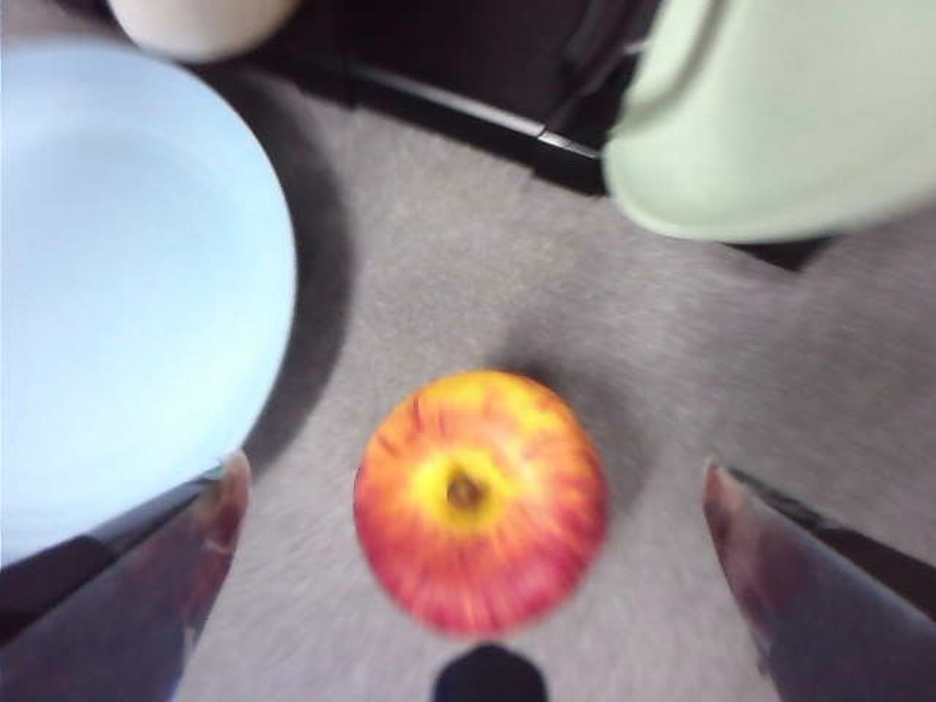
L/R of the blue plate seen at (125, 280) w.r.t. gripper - Left
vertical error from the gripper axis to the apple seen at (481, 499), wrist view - 2 centimeters down
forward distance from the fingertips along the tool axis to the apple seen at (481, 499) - 3 centimeters
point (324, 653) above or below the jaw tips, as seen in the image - Below
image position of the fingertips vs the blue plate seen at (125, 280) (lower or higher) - Lower
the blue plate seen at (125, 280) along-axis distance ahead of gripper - 12 centimeters
